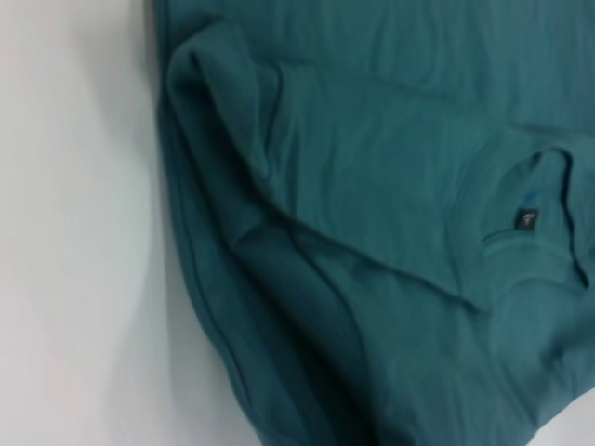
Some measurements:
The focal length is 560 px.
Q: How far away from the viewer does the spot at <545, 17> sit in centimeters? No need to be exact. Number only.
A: 44
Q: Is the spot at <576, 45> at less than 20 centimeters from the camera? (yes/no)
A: no
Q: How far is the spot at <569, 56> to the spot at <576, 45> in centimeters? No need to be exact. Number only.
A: 2
